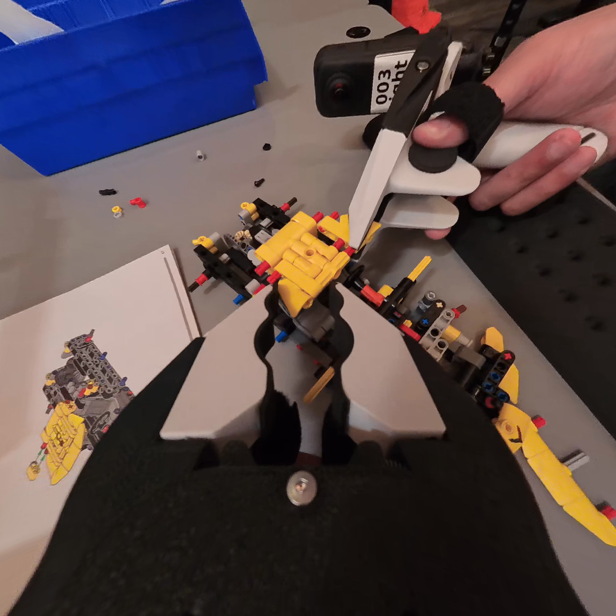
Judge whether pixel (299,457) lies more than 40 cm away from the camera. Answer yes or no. no
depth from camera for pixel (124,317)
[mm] 214 mm
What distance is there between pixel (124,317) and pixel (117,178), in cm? 18.3 cm
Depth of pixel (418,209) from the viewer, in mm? 170 mm
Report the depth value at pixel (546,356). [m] 0.174 m
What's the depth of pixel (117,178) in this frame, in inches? 11.4 in
